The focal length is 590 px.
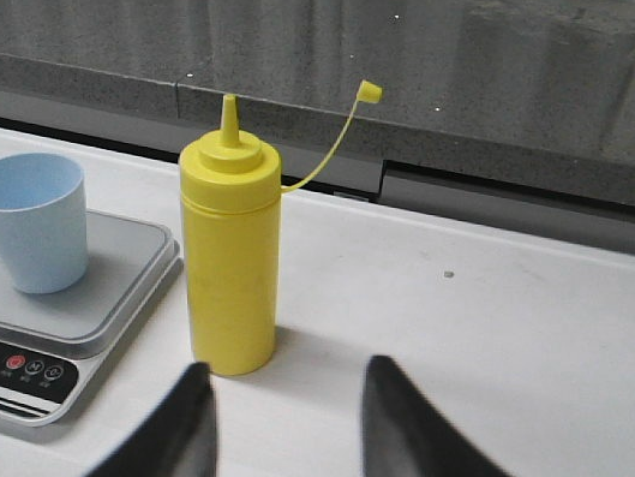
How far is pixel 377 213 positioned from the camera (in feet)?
2.003

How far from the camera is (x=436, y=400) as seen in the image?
16.66 inches

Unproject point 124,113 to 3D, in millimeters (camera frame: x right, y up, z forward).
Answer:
(-215, 139, 652)

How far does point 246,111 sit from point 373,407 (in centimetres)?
53.4

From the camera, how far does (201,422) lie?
89 mm

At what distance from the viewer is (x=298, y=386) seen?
423 millimetres

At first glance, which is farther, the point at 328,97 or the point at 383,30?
the point at 383,30

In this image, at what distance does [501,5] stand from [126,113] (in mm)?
606

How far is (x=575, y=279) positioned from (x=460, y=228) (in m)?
0.113

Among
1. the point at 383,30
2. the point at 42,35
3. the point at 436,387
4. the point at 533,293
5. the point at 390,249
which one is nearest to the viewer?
the point at 436,387

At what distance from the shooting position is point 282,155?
0.635 metres

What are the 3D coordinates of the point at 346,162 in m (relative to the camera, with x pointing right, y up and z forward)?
(0.030, 0.079, 0.619)

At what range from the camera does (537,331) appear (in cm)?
48.7

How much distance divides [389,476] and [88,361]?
14.34 inches

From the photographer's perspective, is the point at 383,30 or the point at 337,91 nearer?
the point at 337,91

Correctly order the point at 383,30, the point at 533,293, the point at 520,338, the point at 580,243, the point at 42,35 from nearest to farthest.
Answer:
the point at 520,338 < the point at 533,293 < the point at 580,243 < the point at 42,35 < the point at 383,30

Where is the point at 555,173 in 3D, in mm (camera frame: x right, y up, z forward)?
(213, 58, 547)

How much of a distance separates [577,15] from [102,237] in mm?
782

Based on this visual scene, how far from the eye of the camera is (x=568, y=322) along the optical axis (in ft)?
1.632

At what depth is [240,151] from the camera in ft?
1.133

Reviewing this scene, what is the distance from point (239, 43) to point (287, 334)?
16.02 inches

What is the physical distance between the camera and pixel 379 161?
0.610 metres

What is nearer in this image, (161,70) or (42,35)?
(161,70)
